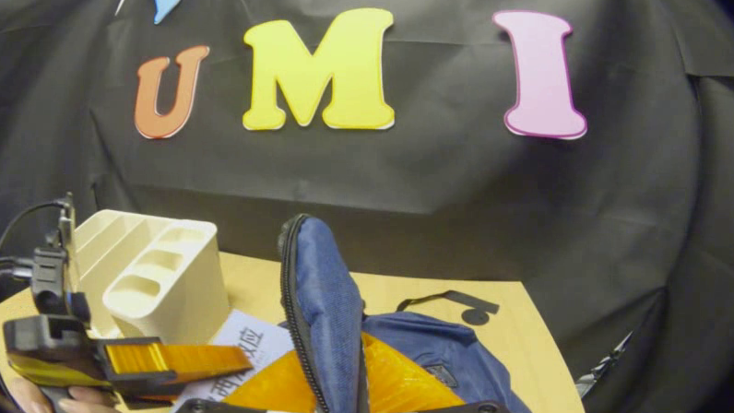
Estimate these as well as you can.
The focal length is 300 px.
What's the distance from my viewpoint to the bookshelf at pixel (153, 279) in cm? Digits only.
32.0

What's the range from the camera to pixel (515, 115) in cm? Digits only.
47.9

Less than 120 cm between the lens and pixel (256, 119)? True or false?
true

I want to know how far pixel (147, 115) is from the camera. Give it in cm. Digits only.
66.9

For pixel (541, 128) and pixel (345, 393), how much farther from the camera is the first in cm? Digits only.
38.4

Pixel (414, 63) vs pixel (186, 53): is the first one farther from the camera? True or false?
false

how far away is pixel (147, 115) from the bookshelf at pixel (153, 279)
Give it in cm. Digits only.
64.4

